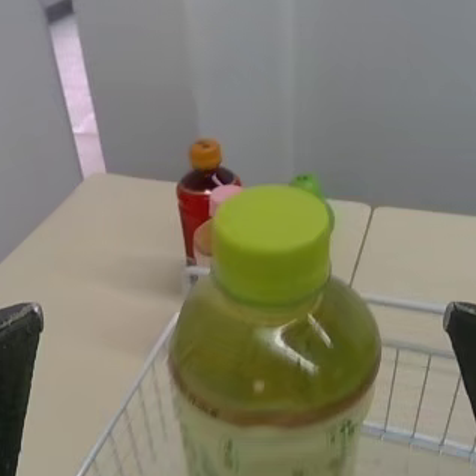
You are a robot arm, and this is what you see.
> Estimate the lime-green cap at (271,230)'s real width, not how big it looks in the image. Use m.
The lime-green cap at (271,230): about 0.026 m.
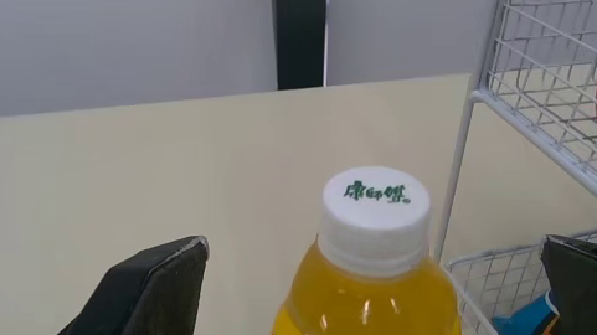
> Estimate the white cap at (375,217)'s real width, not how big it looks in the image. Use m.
The white cap at (375,217): about 0.026 m.
